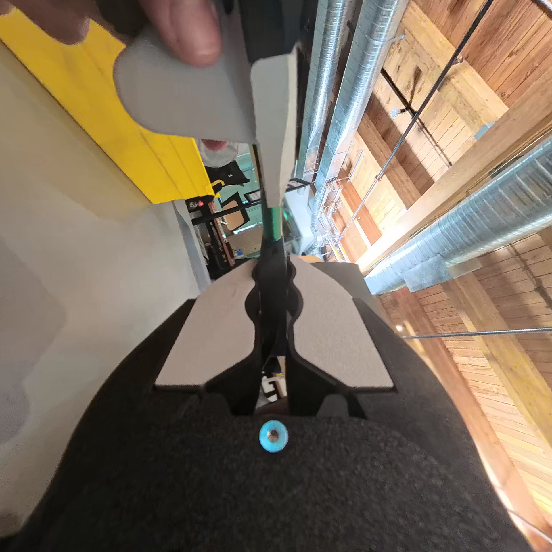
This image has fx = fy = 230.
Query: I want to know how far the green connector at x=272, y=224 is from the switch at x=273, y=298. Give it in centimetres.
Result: Just about 3.6 centimeters.
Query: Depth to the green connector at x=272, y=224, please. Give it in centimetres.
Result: Estimated at 11.1 centimeters.
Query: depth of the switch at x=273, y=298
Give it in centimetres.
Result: Somewhere near 10.8 centimeters.
